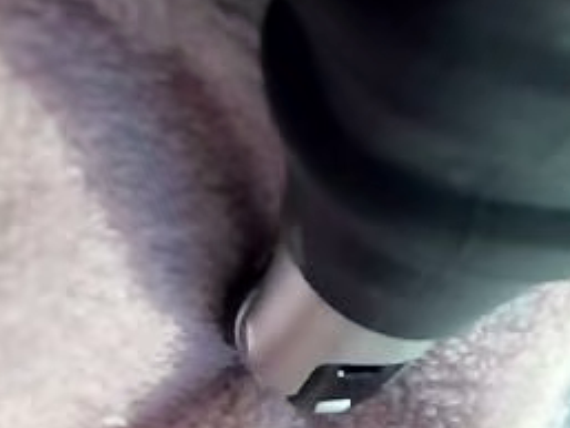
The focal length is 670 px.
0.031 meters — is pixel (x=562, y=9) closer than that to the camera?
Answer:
No
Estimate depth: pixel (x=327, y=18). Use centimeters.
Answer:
That's 7.5 centimeters.
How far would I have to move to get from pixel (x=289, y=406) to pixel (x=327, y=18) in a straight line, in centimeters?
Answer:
They're about 7.0 centimeters apart.
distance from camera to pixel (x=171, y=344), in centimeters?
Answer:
Estimated at 11.4 centimeters.
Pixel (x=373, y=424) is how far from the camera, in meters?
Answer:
Approximately 0.112 meters.
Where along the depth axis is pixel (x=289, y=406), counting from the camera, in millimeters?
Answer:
About 117 millimeters from the camera.
